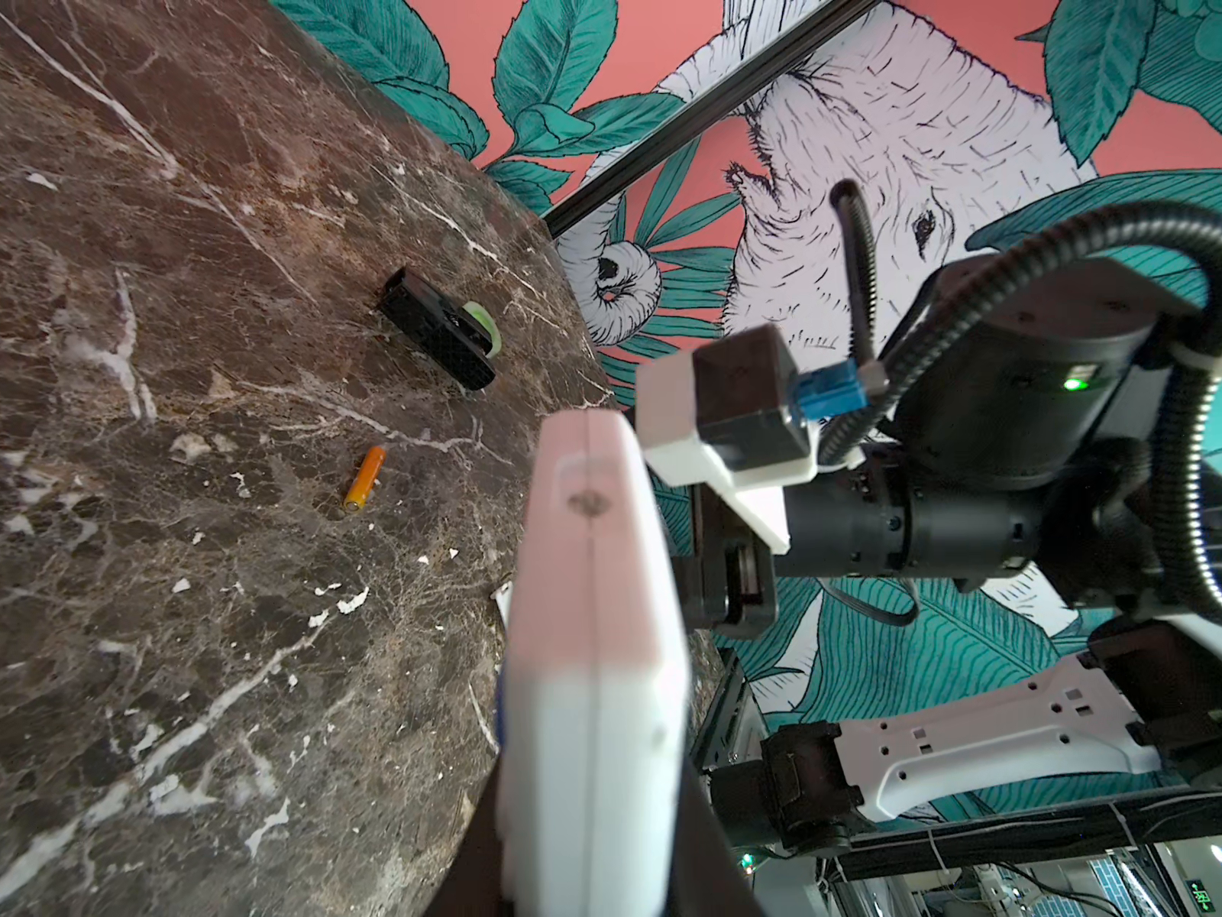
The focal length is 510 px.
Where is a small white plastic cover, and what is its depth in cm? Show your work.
Position in the image: (595, 679)
Edges: (504, 661), (688, 667)
Size in pixels = √((688 - 504)² + (667 - 661)²) = 184 px
True size ≈ 1.8 cm
Depth = focal length · true size / size in pixels = 510 · 1.8 / 184 = 5.0 cm
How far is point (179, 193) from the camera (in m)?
0.279
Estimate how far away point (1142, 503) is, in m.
0.182
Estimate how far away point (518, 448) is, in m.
0.483
